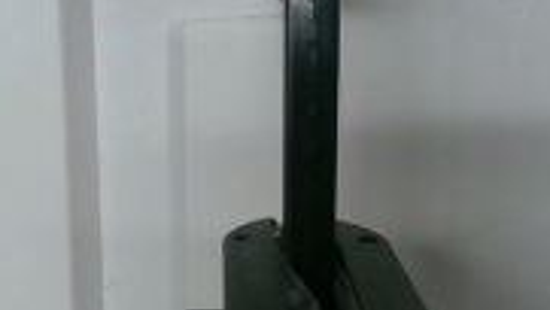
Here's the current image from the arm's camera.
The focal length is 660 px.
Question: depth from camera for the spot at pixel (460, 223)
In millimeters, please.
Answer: 153 millimeters

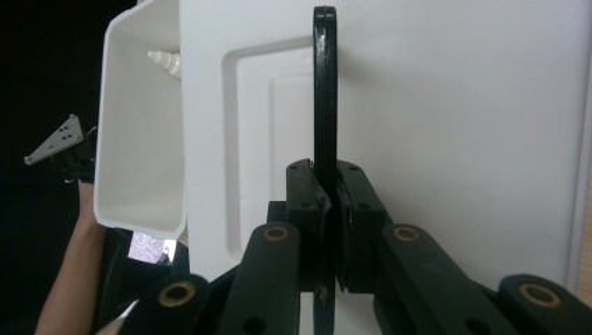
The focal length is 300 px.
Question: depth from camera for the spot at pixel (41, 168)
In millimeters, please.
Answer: 1050 millimeters

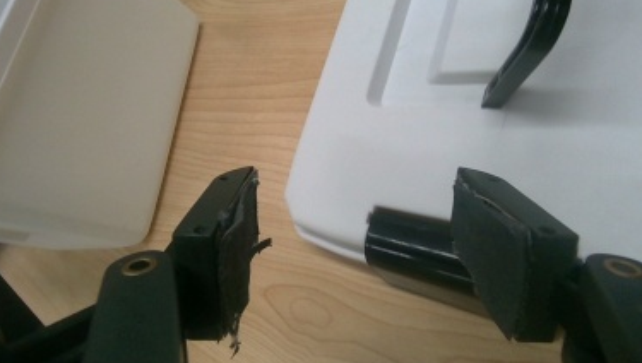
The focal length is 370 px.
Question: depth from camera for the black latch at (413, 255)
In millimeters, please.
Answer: 137 millimeters

